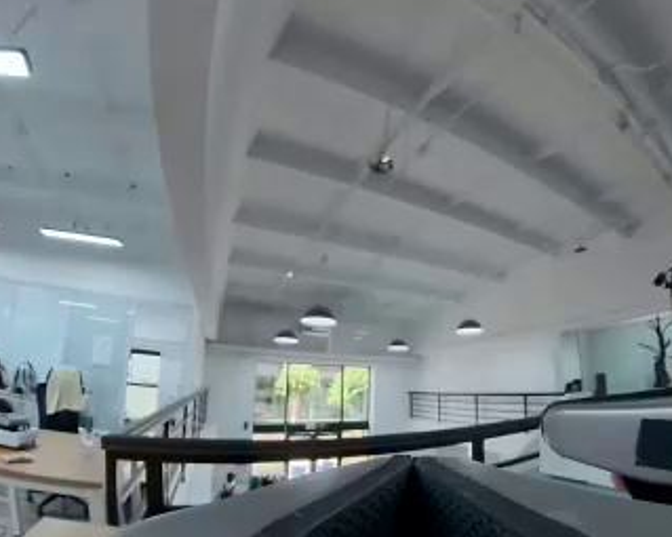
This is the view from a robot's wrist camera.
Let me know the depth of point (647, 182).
9.8 feet
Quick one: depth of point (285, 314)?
24.8 feet
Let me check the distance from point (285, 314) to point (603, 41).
23.9 feet
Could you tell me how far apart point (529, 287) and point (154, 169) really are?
22.0 feet
